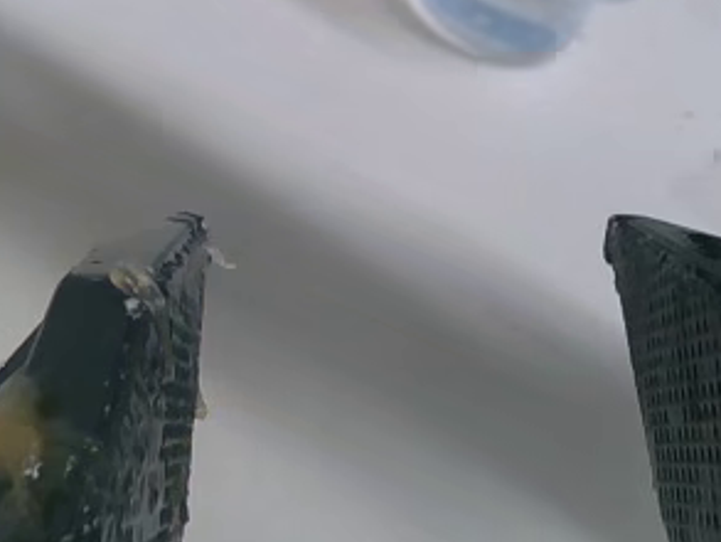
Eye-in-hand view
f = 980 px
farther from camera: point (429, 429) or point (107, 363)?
Point (429, 429), I'd say.

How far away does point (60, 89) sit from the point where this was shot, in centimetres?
It's roughly 31.9cm from the lens.

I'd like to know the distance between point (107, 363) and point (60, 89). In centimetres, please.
My estimate is 27.3cm.

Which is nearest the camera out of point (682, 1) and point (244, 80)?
Point (244, 80) is closer.

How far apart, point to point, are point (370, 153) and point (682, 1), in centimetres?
About 28.2cm.

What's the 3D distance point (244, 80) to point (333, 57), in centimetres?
Around 4.7cm, point to point.

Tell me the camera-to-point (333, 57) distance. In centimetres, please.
Estimated at 38.8cm.

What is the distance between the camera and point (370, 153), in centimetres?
Around 35.7cm.

